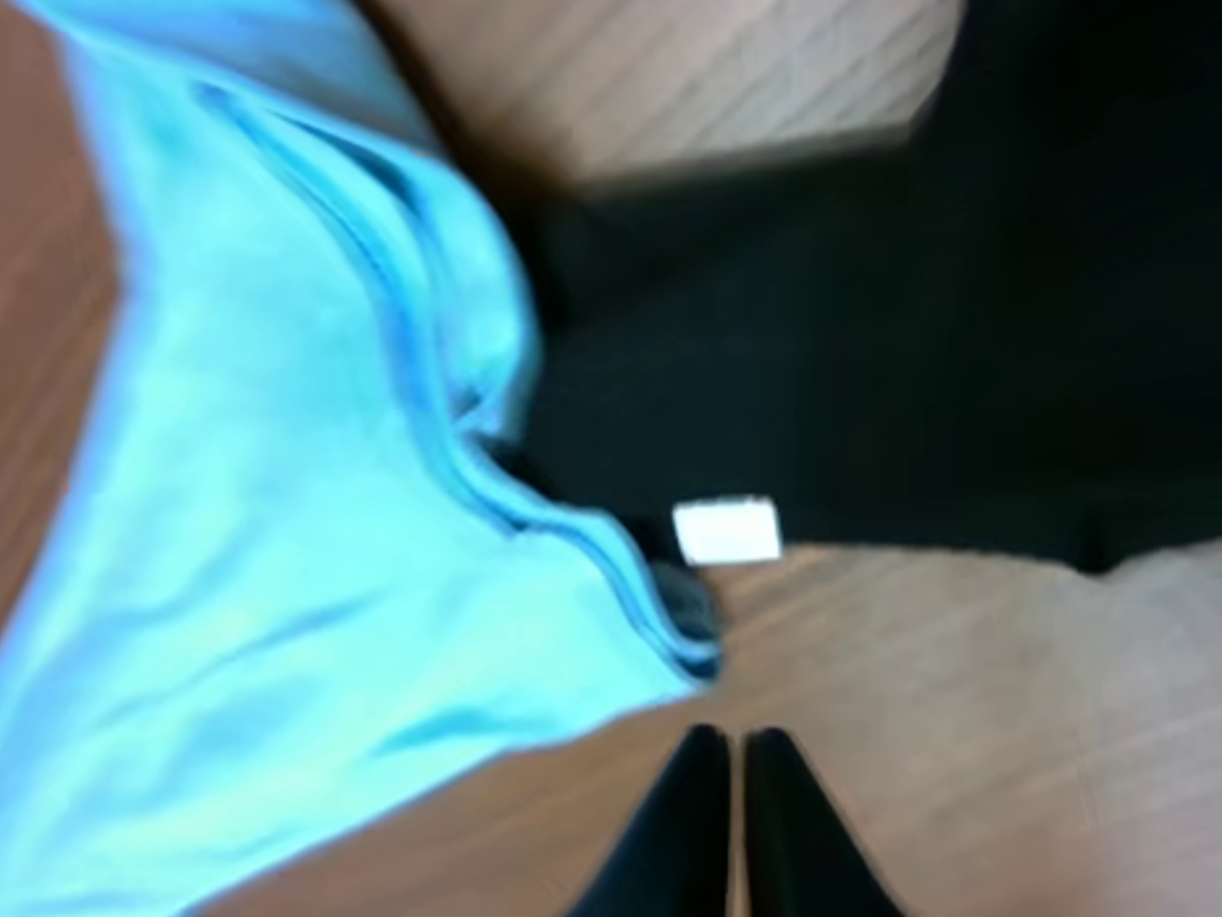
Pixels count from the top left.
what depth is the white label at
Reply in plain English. Roughly 0.241 meters.
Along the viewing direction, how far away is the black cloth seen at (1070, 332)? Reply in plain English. That's 0.195 meters.
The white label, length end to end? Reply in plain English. Looks like 0.029 meters.
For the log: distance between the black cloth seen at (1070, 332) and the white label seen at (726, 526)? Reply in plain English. 0.103 meters
